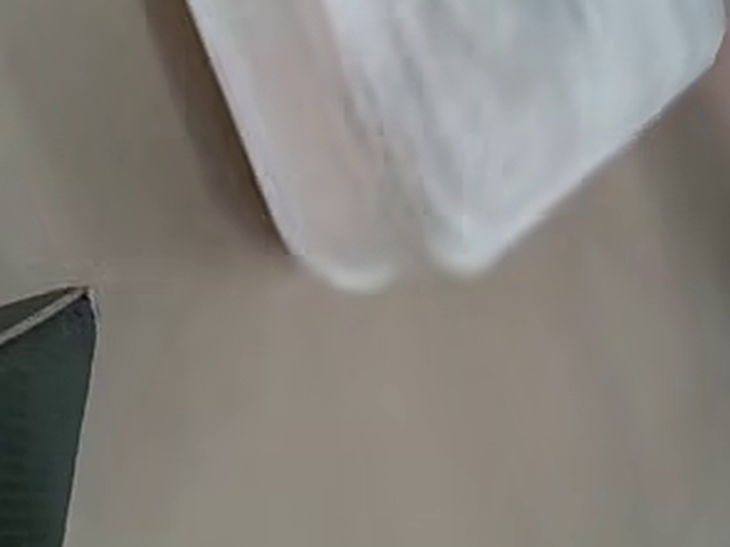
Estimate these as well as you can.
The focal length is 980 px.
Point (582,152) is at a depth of 17.5 cm.
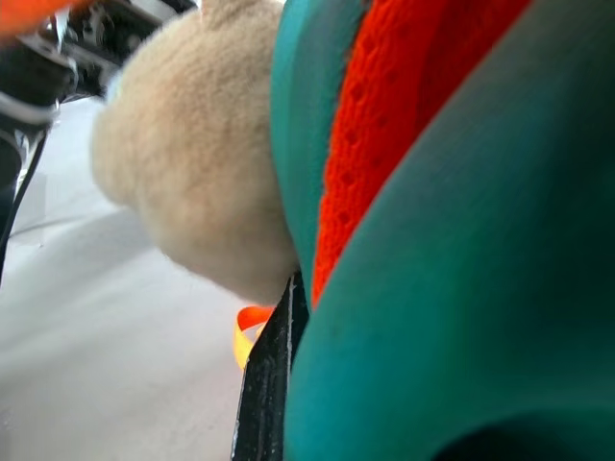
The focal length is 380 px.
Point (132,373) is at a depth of 26.2 cm.
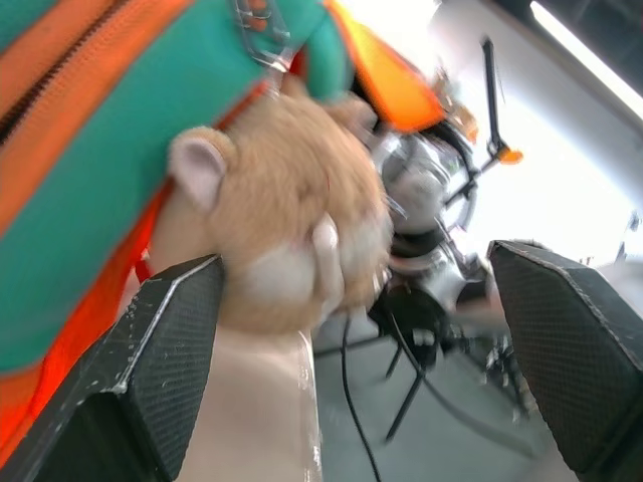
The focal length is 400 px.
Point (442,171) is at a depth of 29.6 cm.
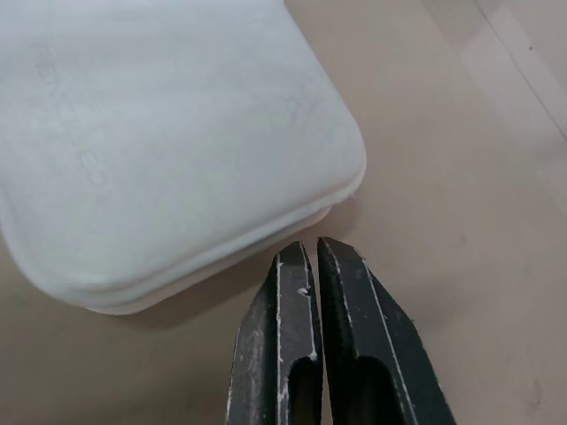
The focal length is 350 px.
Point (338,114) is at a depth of 9.9 cm.
